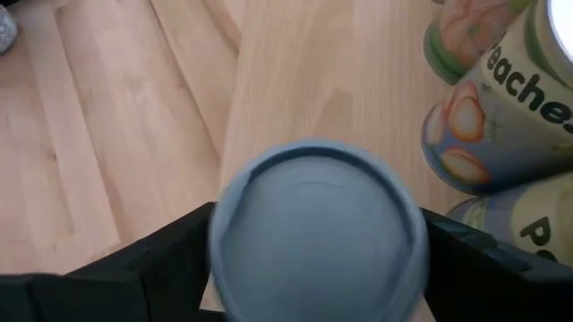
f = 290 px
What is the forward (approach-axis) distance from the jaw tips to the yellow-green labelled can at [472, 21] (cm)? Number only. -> 7.6
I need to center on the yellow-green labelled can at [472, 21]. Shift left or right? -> right
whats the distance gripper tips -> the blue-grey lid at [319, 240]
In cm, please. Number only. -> 1.8
